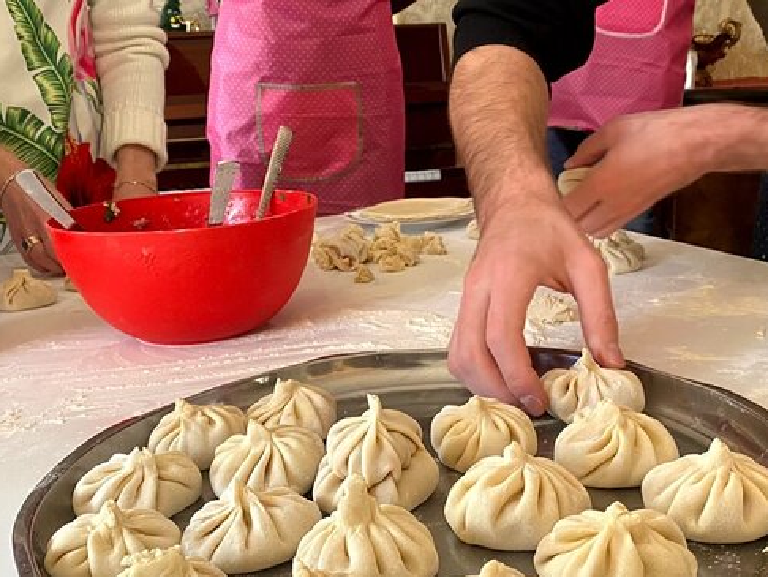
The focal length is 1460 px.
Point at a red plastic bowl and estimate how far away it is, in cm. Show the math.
Pixel: (188, 263)
Endpoints: (68, 269), (305, 256)
Size in pixels = sqrt((305 - 68)^2 + (269 - 256)^2) = 237 px
True size ≈ 23.5 cm
Distance from the camera = focal length * true size / size in pixels = 1460 * 23.5 / 237 = 144.8 cm
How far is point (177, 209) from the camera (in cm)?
162.0
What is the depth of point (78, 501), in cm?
114.7
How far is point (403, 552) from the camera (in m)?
1.065
